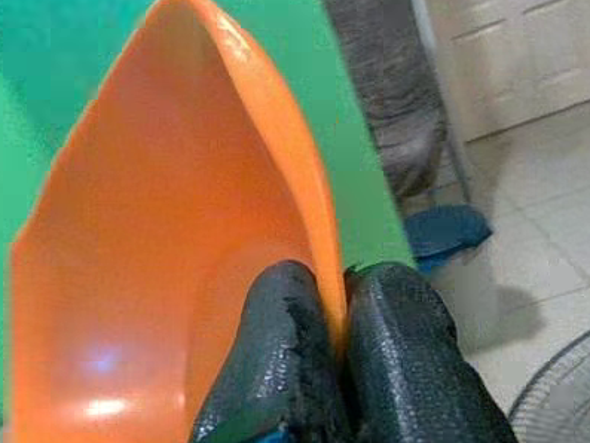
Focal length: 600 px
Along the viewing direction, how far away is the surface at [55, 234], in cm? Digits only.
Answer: 21.0
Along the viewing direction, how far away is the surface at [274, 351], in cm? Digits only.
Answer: 6.8
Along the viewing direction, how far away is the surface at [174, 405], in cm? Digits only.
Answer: 20.0
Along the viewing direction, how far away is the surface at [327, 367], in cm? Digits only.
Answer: 6.9
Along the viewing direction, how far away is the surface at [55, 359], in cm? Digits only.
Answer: 21.9
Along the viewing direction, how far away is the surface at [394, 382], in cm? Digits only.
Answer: 6.7
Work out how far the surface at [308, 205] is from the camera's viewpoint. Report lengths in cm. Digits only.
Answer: 8.6
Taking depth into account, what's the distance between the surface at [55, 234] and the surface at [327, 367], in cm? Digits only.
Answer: 16.7
